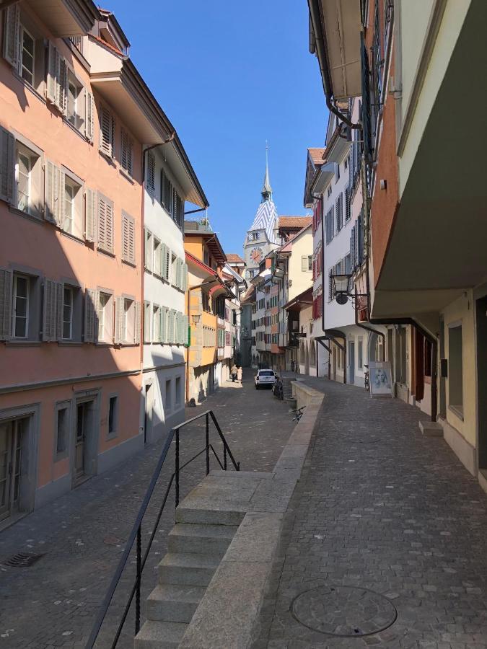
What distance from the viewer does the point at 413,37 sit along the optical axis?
9.30ft

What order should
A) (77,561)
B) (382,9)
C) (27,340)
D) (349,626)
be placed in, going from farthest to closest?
1. (27,340)
2. (77,561)
3. (382,9)
4. (349,626)

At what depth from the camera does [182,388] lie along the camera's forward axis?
84.5 feet

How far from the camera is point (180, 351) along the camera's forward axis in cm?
2541

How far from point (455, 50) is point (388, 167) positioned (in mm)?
2377

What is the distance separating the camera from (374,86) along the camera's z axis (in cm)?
631

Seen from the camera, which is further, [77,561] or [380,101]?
[77,561]

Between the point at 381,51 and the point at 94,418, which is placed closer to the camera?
the point at 381,51

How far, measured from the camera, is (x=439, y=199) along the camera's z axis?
3.51 meters

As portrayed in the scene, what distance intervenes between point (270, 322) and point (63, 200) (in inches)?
2217

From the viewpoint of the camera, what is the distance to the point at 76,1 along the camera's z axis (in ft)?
36.9

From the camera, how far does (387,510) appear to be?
6469 millimetres

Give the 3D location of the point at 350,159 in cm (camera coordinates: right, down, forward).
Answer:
(459, -708, 2402)

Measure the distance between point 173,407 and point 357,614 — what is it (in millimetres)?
20578

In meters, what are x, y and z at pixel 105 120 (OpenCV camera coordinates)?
(-3.82, -5.67, 15.48)

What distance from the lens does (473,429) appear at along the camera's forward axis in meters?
8.43

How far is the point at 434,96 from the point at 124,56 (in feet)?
45.4

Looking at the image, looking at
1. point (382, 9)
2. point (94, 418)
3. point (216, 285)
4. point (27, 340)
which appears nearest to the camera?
point (382, 9)

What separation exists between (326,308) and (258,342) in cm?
4832

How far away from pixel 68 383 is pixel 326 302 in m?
20.6

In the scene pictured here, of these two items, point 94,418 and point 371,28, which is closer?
point 371,28

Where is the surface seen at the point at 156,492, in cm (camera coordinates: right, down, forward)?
(-192, 371, 1230)

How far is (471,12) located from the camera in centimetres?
173
